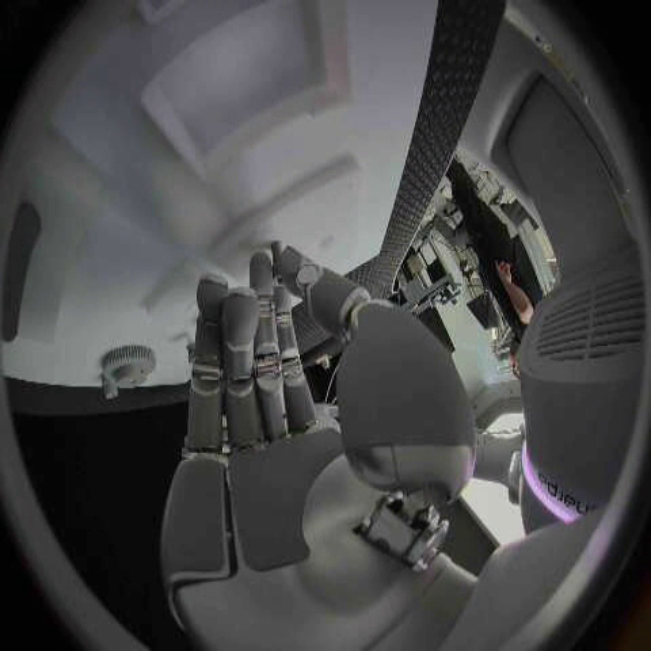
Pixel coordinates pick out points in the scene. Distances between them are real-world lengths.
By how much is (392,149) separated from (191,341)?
0.246 meters

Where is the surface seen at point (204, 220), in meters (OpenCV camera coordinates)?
(-0.067, -0.047, 0.084)

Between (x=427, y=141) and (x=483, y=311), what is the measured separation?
3.446m

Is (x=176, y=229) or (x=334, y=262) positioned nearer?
(x=176, y=229)

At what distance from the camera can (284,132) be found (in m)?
0.068

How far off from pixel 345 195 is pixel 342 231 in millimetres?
39

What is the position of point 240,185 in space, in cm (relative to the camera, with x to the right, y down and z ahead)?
(-4.3, -6.0, 8.1)

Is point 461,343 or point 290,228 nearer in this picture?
point 290,228

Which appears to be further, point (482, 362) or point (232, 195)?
point (482, 362)

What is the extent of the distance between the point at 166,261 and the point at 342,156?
123 millimetres

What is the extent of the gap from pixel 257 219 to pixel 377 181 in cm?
9.9

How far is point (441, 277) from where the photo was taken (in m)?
1.292

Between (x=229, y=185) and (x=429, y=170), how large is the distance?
19.0cm

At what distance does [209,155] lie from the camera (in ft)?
0.193

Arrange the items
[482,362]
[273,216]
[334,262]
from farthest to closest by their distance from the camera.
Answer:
1. [482,362]
2. [334,262]
3. [273,216]

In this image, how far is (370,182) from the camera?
0.125 metres

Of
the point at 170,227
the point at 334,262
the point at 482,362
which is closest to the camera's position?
the point at 170,227

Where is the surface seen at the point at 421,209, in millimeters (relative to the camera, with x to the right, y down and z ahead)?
(140, -127, 211)

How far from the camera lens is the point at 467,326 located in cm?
293.5

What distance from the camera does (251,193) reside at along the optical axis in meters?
0.088

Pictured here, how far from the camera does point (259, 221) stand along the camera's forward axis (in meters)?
0.103

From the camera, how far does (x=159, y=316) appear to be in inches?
4.61

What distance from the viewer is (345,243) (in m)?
0.182
